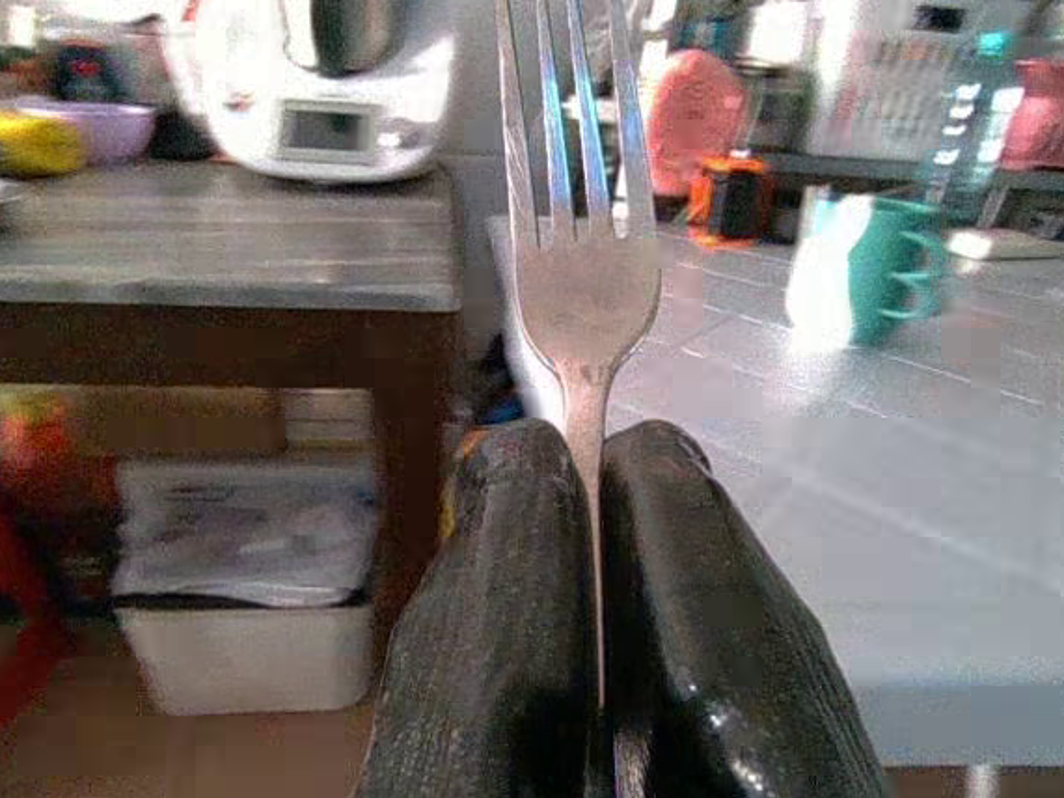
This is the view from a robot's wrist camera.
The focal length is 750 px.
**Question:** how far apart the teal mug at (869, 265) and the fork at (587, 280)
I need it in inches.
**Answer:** 16.1 in

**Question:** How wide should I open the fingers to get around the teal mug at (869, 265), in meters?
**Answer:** 0.089 m

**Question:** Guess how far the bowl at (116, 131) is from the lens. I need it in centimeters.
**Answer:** 94.6 cm

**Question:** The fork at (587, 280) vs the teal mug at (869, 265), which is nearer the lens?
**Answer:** The fork

